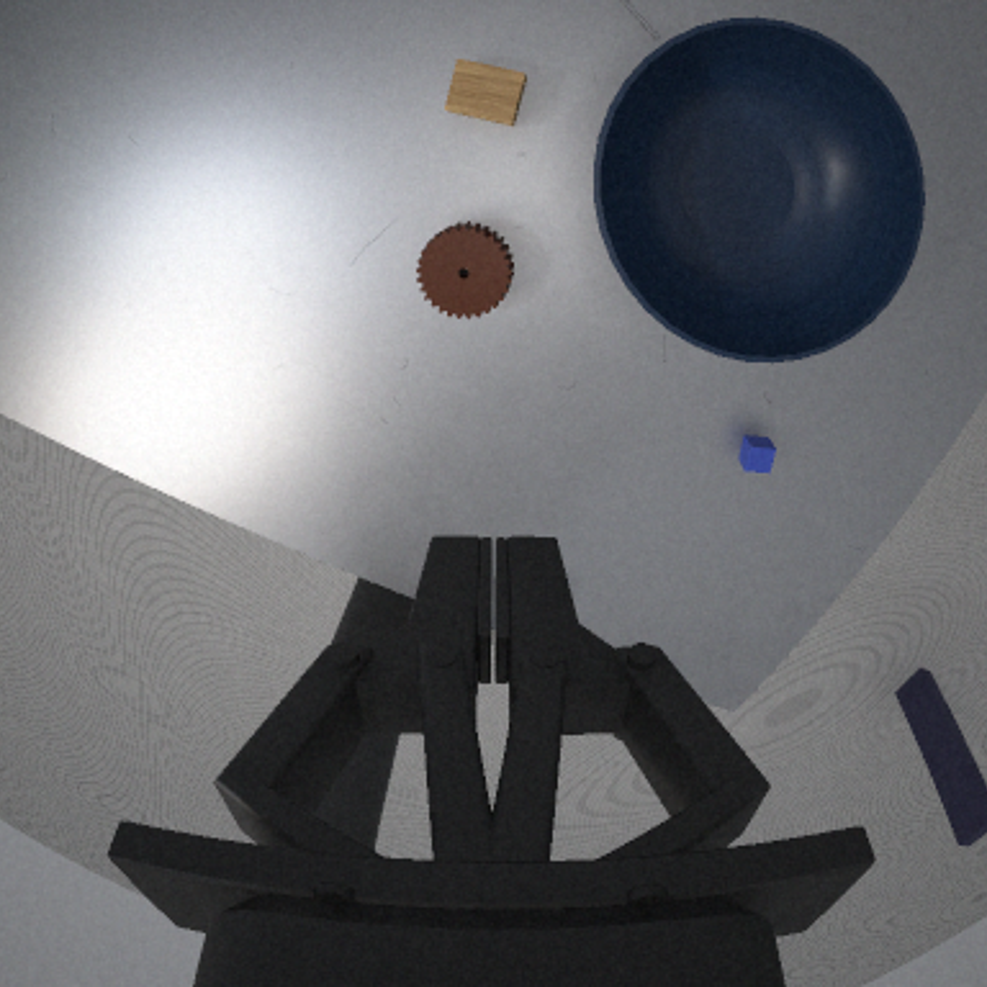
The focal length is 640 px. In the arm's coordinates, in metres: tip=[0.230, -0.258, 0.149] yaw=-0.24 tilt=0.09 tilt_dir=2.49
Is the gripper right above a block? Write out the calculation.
Block: pixel (487, 91)
Going straight down, the gripper lands at: (531, 299)
Gap right in the picture ≈ -0.021 m
Gap up in the picture ≈ 0.109 m
Picture right, in the arm's axes = (cos(yaw), sin(yaw)) = (cos(-0.24), sin(-0.24)) = (0.971, -0.238)
Picture up, in the arm's axes = (-sin(yaw), cos(yaw)) = (0.238, 0.971)
Move = gap right × picture right + gap up × picture up = -0.021 × (0.971, -0.238) + 0.109 × (0.238, 0.971) = (0.006, 0.111) m
New position = tip + move = (0.230, -0.258) + (0.006, 0.111) = (0.236, -0.147) m
Length of the move = √(0.006² + 0.111²) = 0.111 m
Lined up (within 0.02 m)? 0.111 ≥ 0.02, so no
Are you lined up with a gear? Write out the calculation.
Gear: pixel (458, 284)
Going straight down, the gripper lands at: (531, 299)
Gap right in the picture ≈ -0.036 m
Gap up in the picture ≈ 0.013 m
Picture right, in the arm's axes = (cos(yaw), sin(yaw)) = (cos(-0.24), sin(-0.24)) = (0.971, -0.238)
Picture up, in the arm's axes = (-sin(yaw), cos(yaw)) = (0.238, 0.971)
Move = gap right × picture right + gap up × picture up = -0.036 × (0.971, -0.238) + 0.013 × (0.238, 0.971) = (-0.032, 0.021) m
New position = tip + move = (0.230, -0.258) + (-0.032, 0.021) = (0.198, -0.237) m
Length of the move = √((-0.032)² + 0.021²) = 0.038 m
Lined up (within 0.02 m)? 0.038 ≥ 0.02, so no
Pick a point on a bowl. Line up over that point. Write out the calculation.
Bowl: pixel (759, 188)
Going straight down, the gripper lands at: (531, 299)
Gap right in the picture ≈ 0.116 m
Gap up in the picture ≈ 0.069 m
Picture right, in the arm's axes = (cos(yaw), sin(yaw)) = (cos(-0.24), sin(-0.24)) = (0.971, -0.238)
Picture up, in the arm's axes = (-sin(yaw), cos(yaw)) = (0.238, 0.971)
Move = gap right × picture right + gap up × picture up = 0.116 × (0.971, -0.238) + 0.069 × (0.238, 0.971) = (0.129, 0.039) m
New position = tip + move = (0.230, -0.258) + (0.129, 0.039) = (0.359, -0.219) m
Length of the move = √(0.129² + 0.039²) = 0.135 m
Already lined up (within 0.02 m)? 0.135 ≥ 0.02, so no
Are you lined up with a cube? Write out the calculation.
Cube: pixel (756, 453)
Going straight down, the gripper lands at: (531, 299)
Gap right in the picture ≈ 0.131 m
Gap up in the picture ≈ -0.077 m
Picture right, in the arm's axes = (cos(yaw), sin(yaw)) = (cos(-0.24), sin(-0.24)) = (0.971, -0.238)
Picture up, in the arm's axes = (-sin(yaw), cos(yaw)) = (0.238, 0.971)
Move = gap right × picture right + gap up × picture up = 0.131 × (0.971, -0.238) + (-0.077) × (0.238, 0.971) = (0.109, -0.106) m
New position = tip + move = (0.230, -0.258) + (0.109, -0.106) = (0.339, -0.364) m
Length of the move = √(0.109² + (-0.106)²) = 0.152 m
Lined up (within 0.02 m)? 0.152 ≥ 0.02, so no
